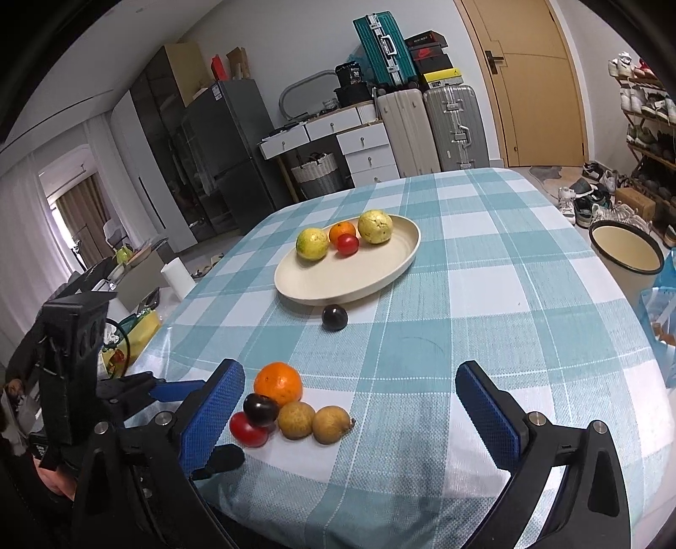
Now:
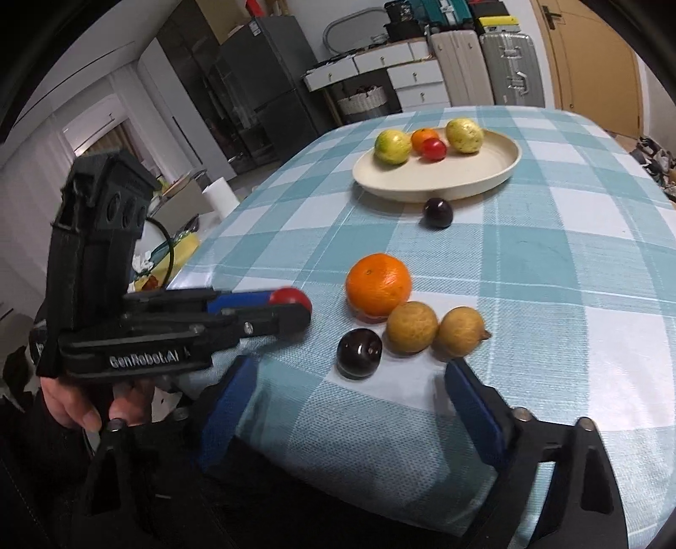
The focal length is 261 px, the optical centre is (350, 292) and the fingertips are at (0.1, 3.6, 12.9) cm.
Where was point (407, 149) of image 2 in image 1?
[324, 247]
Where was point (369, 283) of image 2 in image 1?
[266, 388]
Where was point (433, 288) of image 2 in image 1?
[321, 385]
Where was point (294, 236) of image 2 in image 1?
[229, 333]
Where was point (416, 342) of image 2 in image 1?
[295, 431]
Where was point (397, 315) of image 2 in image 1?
[282, 413]
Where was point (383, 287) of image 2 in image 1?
[275, 391]
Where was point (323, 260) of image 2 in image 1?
[248, 358]
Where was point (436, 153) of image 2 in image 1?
[348, 249]
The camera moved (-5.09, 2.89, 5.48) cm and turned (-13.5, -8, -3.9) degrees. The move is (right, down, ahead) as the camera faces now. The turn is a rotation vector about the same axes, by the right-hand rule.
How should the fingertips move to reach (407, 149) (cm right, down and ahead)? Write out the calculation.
In image 1: (324, 247)
Lens distortion: too large to triangulate
Depth by eye ≈ 27.6 cm
Right of the camera ≈ 7.0 cm
Down from the camera ≈ -17.4 cm
Offset = (right, down, depth) - fingertips = (7.0, -17.4, 27.6) - (0.1, 3.6, 12.9) = (6.9, -21.0, 14.7) cm
Between the fingers? no
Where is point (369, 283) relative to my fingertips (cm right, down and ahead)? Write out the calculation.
In image 1: (266, 388)
Lens distortion: too large to triangulate
Depth by eye ≈ 14.5 cm
Right of the camera = (x - centre x) × depth / focal length = (369 - 350) × 14.5 / 261 = 1.1 cm
Down from the camera = (y - centre y) × depth / focal length = (283 - 292) × 14.5 / 261 = -0.5 cm
Offset = (right, down, depth) - fingertips = (1.1, -0.5, 14.5) - (0.1, 3.6, 12.9) = (1.0, -4.1, 1.6) cm
Between the fingers? no
